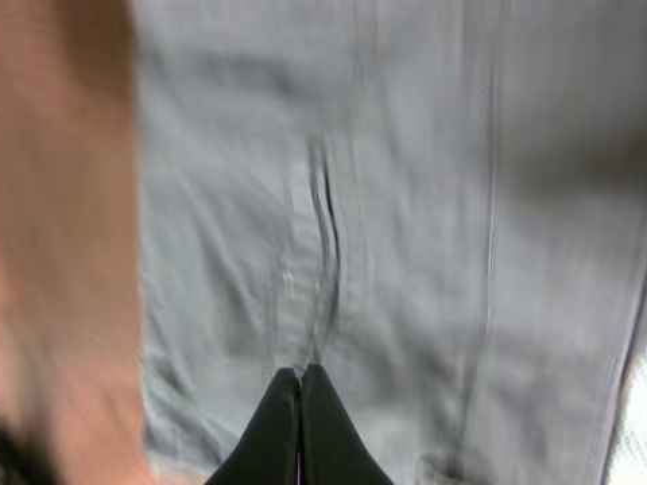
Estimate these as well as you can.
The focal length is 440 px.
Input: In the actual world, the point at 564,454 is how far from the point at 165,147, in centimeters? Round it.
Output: Around 24 cm, point to point.
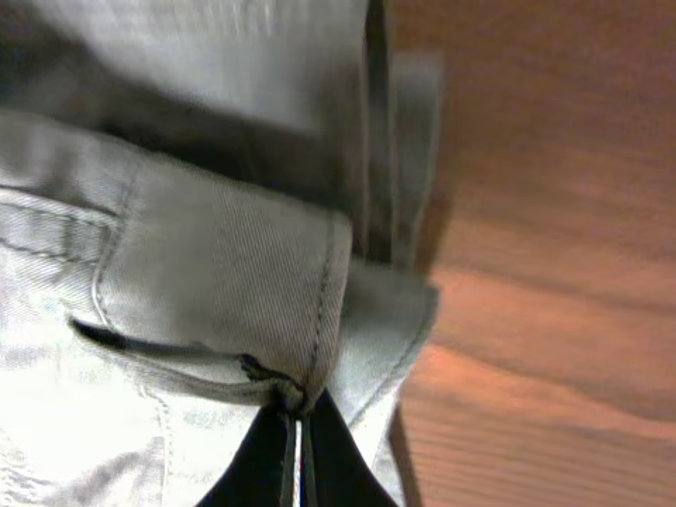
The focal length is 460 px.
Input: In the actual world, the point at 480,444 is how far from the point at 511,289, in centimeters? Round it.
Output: Around 6 cm, point to point.
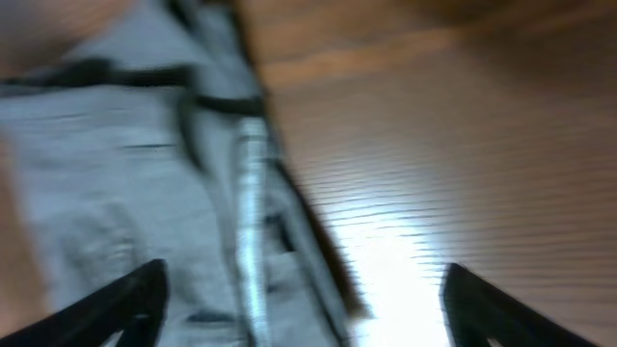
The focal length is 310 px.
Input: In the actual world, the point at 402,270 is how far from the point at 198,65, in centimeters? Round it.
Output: Around 20 cm, point to point.
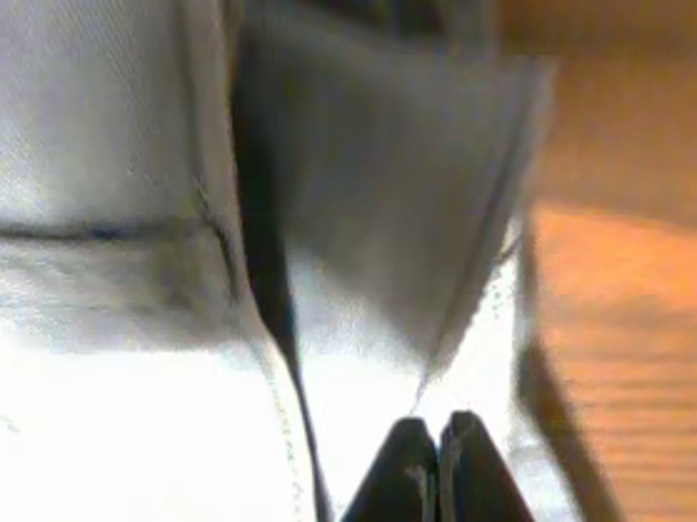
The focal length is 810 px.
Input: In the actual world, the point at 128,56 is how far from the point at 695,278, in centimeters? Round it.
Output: Around 10 cm, point to point.
